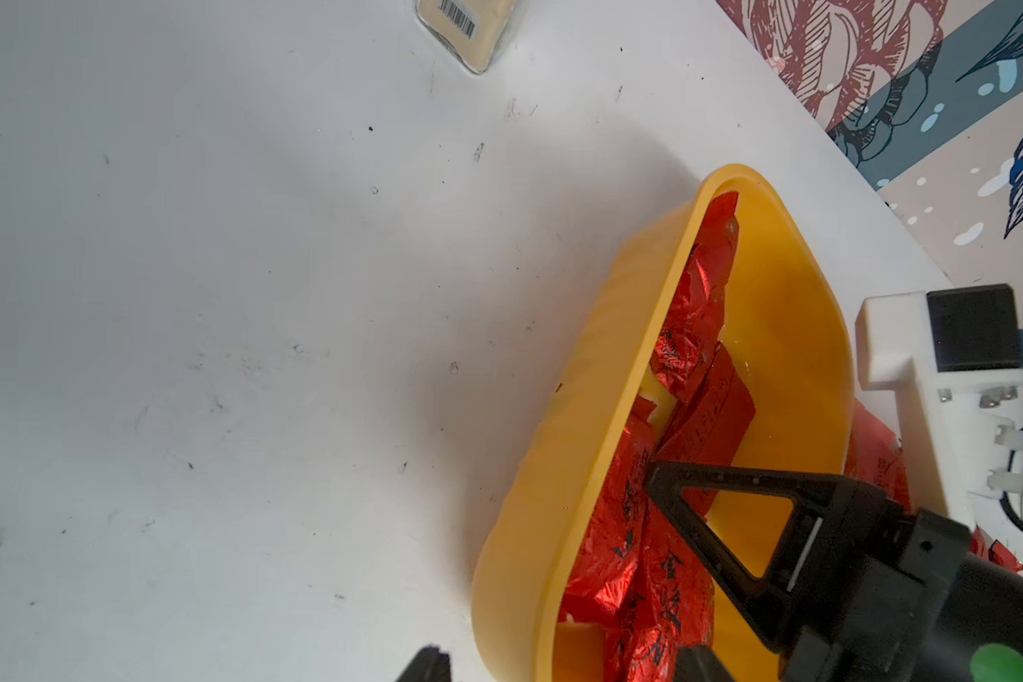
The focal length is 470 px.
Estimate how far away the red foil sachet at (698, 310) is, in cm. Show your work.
True size ≈ 9.0 cm
Opposite edges: (669, 391), (736, 205)
Size in pixels = √((736 − 669)² + (391 − 205)²) = 198 px
Depth = focal length × true size ÷ size in pixels = 470 × 9.0 ÷ 198 = 21.4 cm
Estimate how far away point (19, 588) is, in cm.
14.3
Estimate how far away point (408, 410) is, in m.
0.207
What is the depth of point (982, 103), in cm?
41.4
